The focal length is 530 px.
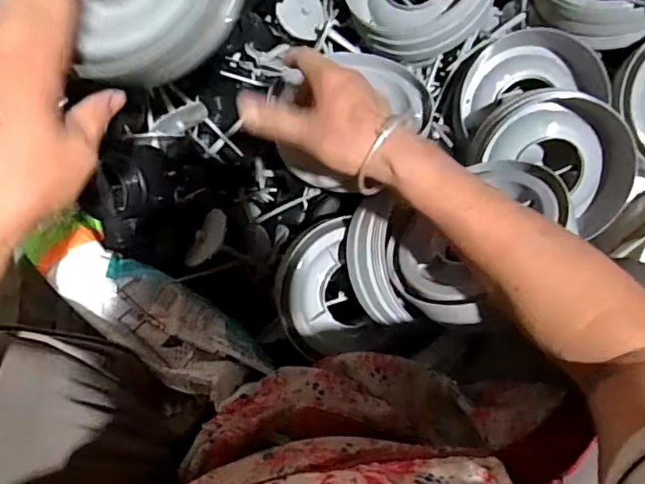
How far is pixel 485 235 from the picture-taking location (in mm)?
330

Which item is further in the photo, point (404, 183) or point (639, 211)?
point (639, 211)

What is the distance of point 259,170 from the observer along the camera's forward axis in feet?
2.079

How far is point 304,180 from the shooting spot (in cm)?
52.7

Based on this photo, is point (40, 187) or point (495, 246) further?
point (495, 246)

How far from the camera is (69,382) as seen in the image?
0.401 metres

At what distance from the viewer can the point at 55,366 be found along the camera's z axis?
39.9 cm

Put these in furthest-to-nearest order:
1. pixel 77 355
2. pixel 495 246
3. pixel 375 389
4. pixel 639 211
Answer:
pixel 639 211 > pixel 375 389 > pixel 77 355 > pixel 495 246

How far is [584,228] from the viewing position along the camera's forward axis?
56.2cm

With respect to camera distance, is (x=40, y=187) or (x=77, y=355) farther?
(x=77, y=355)

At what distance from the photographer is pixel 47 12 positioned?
0.291 m

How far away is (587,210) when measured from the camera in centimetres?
57.3

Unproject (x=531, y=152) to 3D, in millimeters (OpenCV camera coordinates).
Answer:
(247, -105, 611)

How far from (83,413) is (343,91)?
0.993 feet

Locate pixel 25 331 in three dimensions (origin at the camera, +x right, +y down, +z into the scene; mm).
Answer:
(-226, 70, 412)

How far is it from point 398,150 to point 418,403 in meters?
0.231

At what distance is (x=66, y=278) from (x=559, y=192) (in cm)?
47.2

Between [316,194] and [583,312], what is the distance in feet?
1.184

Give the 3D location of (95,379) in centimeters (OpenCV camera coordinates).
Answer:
(-18.0, 11.0, 42.6)

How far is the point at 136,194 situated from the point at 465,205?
355 millimetres

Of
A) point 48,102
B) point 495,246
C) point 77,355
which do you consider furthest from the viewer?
point 77,355

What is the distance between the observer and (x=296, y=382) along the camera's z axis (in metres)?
0.454

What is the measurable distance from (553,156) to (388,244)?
238 mm
